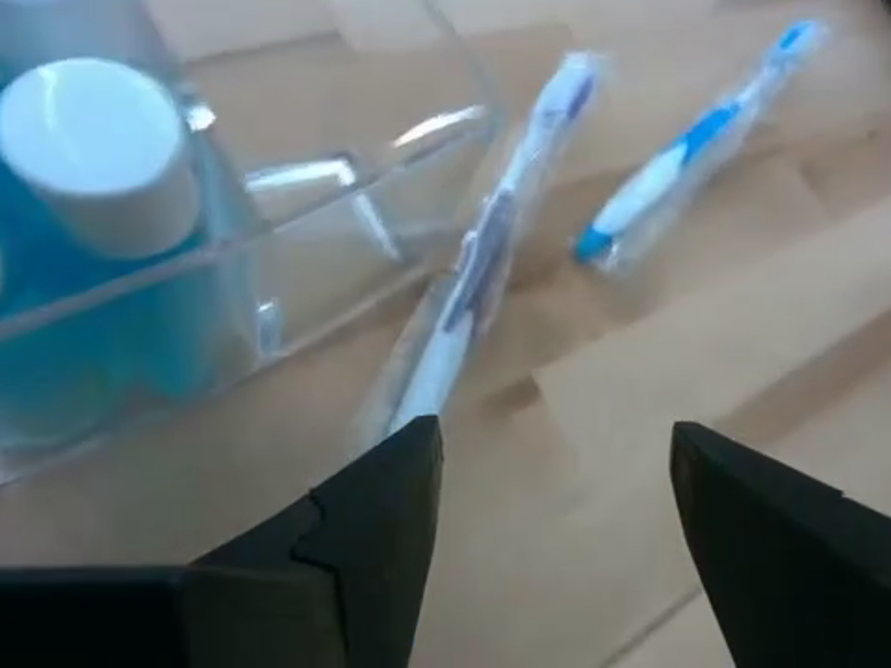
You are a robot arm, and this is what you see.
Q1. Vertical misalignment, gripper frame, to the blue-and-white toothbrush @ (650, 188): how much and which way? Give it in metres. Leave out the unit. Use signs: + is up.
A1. 0.031

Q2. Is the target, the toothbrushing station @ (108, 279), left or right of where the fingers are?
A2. left

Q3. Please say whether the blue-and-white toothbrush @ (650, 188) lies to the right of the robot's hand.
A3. Yes

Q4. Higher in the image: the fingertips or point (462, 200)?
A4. Point (462, 200)

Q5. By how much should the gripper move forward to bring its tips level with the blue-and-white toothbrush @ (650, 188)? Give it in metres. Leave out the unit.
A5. 0.141

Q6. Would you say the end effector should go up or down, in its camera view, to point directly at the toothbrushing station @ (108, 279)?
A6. up

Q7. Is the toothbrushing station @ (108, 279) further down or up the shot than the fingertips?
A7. Up

